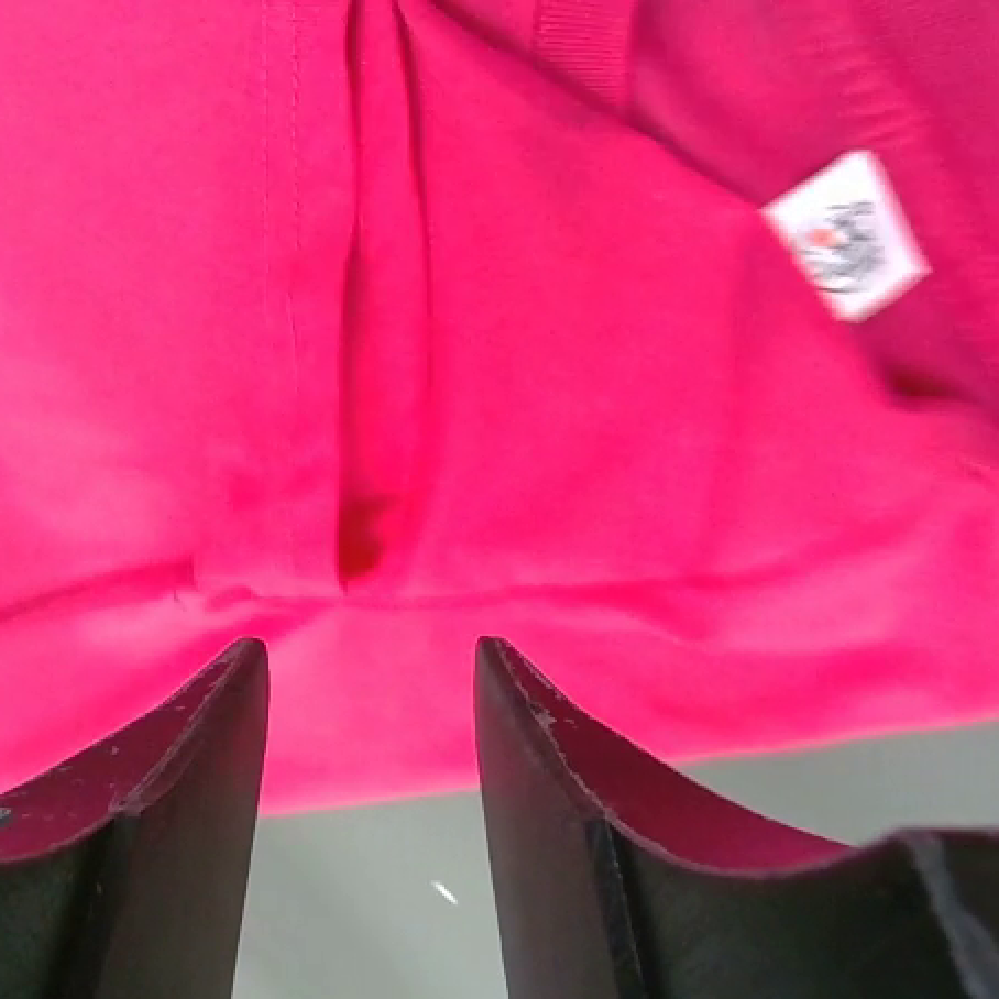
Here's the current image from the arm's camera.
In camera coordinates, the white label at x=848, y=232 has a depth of 0.155 m.
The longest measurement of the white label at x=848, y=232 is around 0.027 m.
